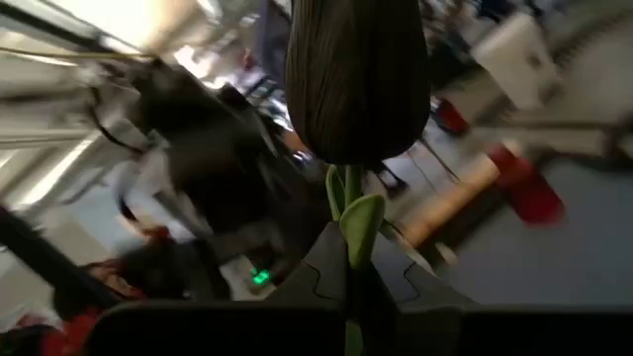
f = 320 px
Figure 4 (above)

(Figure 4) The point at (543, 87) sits 2.51 meters from the camera.
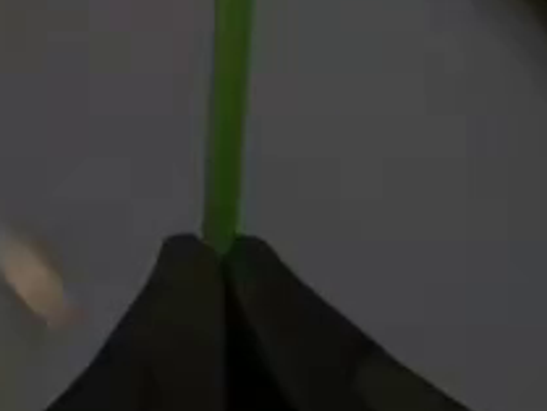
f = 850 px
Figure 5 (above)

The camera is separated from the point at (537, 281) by 0.29 meters.
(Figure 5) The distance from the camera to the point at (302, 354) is 0.08 meters.
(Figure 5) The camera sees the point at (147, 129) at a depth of 0.32 meters.
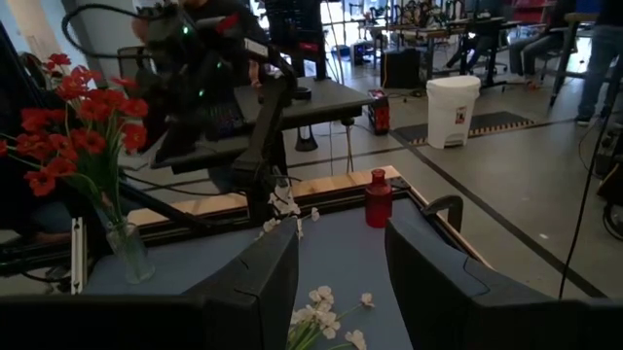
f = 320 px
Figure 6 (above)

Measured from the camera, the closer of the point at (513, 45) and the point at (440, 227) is the point at (440, 227).
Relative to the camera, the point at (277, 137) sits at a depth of 1.11 meters.
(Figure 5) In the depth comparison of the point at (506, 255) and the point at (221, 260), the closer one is the point at (221, 260).
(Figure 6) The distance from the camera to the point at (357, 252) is 0.64 meters.
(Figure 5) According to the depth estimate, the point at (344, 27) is 0.31 meters from the camera.
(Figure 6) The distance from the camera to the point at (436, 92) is 2.84 meters.
